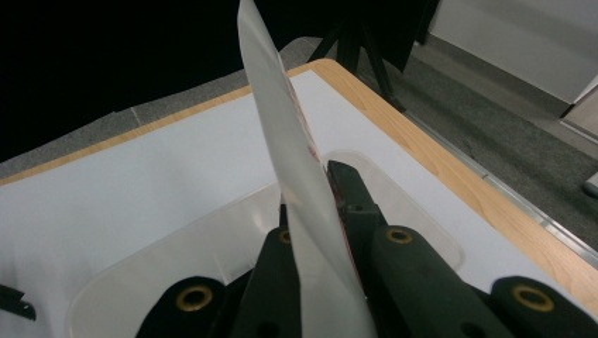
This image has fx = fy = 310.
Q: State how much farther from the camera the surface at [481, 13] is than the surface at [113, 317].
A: Estimated 115.2 cm.
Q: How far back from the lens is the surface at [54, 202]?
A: I'd estimate 33.6 cm.
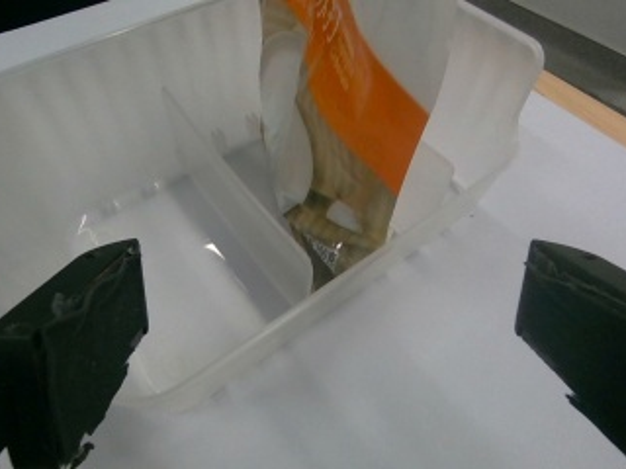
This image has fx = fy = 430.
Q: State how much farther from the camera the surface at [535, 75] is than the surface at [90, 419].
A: Estimated 13.4 cm.
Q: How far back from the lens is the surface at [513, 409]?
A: I'd estimate 19.4 cm.
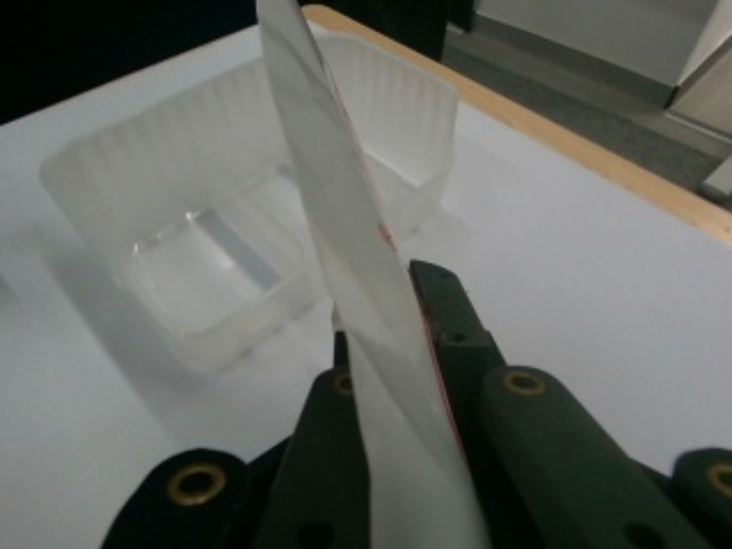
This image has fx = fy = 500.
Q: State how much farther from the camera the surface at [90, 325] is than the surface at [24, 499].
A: Estimated 6.4 cm.
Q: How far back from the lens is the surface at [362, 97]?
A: I'd estimate 38.9 cm.
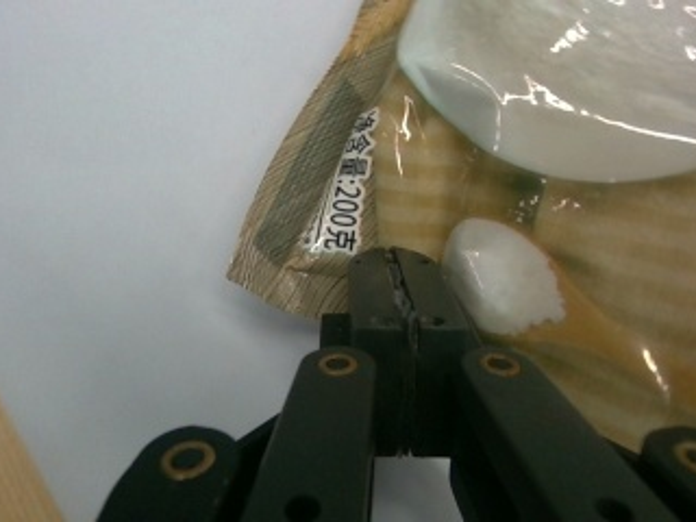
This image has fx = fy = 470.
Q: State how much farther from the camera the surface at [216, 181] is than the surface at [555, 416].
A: Estimated 7.1 cm.
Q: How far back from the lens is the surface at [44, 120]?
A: I'd estimate 14.1 cm.
